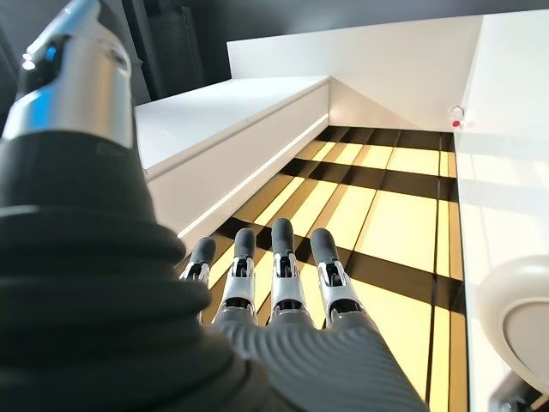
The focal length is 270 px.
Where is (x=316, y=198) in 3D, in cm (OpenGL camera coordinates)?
(25.4, -3.5, -115.6)

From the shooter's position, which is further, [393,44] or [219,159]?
[393,44]

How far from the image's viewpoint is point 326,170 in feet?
4.513

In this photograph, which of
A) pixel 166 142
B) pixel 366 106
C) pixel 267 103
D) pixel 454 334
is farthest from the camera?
pixel 366 106

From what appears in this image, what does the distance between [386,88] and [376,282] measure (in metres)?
1.253

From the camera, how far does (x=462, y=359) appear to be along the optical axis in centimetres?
58.7

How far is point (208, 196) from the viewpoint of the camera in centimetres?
92.8

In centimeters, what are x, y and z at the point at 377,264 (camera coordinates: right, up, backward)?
(36.3, -22.4, -81.6)

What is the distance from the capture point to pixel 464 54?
1.342 meters

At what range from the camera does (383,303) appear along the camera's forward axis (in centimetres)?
72.9

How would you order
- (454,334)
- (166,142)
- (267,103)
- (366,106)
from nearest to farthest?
(454,334), (166,142), (267,103), (366,106)

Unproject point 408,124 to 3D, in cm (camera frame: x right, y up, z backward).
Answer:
(91.8, 40.0, -165.0)

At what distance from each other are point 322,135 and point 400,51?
1.949ft

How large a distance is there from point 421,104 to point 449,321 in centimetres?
129.6

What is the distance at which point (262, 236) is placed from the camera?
0.989m

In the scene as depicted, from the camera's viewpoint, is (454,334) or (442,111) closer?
(454,334)

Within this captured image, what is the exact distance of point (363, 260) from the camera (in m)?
0.836

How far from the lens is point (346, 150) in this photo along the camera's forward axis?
154.7cm

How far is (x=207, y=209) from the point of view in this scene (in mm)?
934

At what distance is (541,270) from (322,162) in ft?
3.944

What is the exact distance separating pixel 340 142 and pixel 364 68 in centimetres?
43.8

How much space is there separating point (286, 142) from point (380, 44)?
770mm
